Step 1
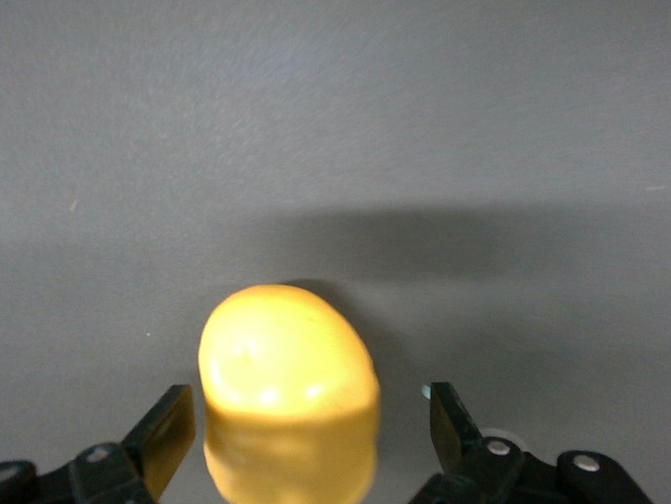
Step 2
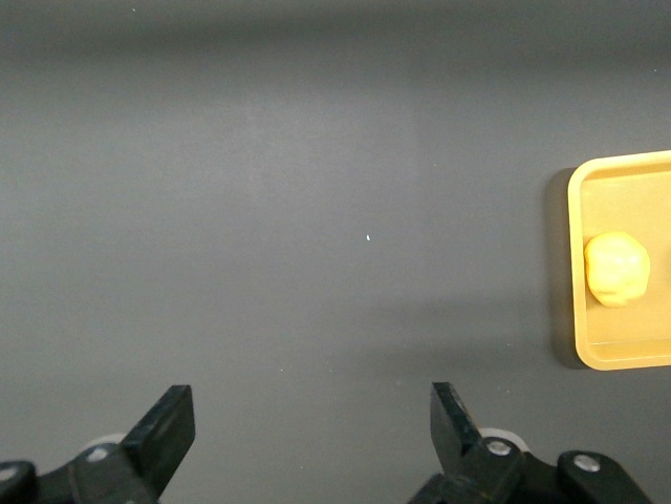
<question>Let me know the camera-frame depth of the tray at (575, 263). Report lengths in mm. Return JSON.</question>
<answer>{"result_mm": 498}</answer>
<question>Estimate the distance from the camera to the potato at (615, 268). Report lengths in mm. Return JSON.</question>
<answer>{"result_mm": 479}</answer>
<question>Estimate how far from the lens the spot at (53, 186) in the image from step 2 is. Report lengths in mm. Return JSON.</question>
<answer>{"result_mm": 544}</answer>
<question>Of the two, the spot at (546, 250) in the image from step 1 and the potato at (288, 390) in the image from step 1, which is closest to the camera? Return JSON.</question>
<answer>{"result": "potato at (288, 390) in the image from step 1"}</answer>
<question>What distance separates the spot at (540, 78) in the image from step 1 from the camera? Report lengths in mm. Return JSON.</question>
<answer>{"result_mm": 155}</answer>
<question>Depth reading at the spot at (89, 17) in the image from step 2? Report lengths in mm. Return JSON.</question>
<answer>{"result_mm": 521}</answer>
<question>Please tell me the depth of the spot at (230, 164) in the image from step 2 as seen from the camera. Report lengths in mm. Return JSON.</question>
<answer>{"result_mm": 530}</answer>
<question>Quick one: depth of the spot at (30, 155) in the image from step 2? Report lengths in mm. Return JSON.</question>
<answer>{"result_mm": 541}</answer>
